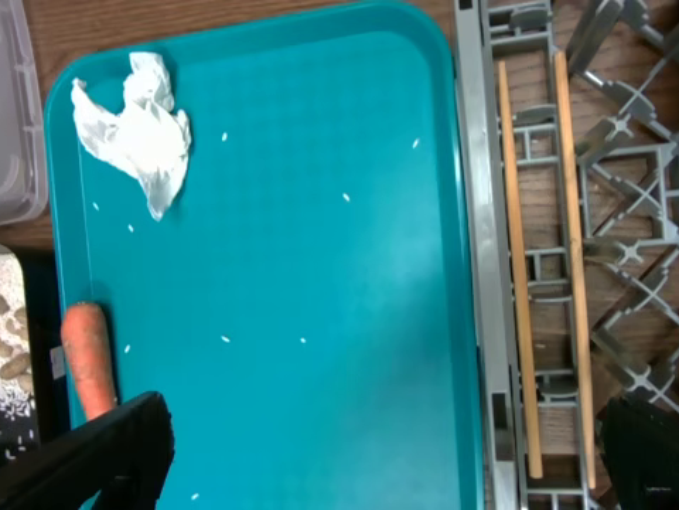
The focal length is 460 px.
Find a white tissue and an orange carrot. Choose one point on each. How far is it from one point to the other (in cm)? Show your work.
White tissue: at (139, 139), depth ~ 30.3 cm
Orange carrot: at (85, 337), depth ~ 32.3 cm
Gap across the image ~ 14.4 cm
Depth gap = 32.3 - 30.3 = 2.0 cm
Distance = sqrt(gap across the image**2 + depth gap**2) = sqrt(14.4**2 + 2.0**2) = 14.5 cm
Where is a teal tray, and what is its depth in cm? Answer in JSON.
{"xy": [324, 405], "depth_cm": 31.1}
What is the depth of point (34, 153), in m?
0.35
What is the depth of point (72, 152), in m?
0.34
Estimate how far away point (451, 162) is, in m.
0.28
